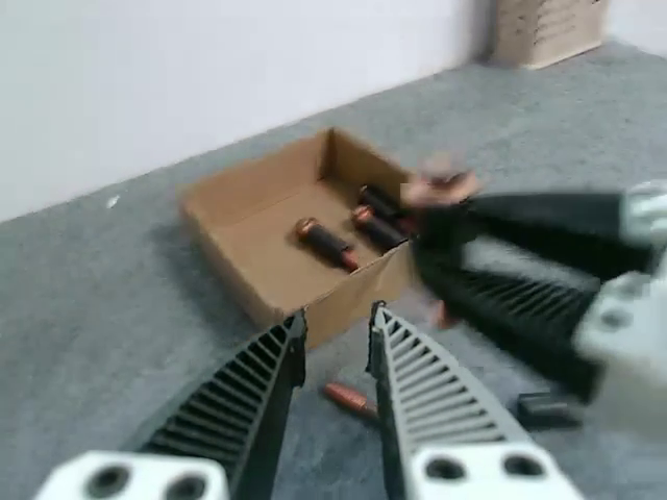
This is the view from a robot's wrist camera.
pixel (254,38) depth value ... 46 cm
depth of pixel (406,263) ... 31 cm
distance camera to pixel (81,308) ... 35 cm
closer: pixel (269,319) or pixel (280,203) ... pixel (269,319)
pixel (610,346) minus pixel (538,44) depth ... -47 cm
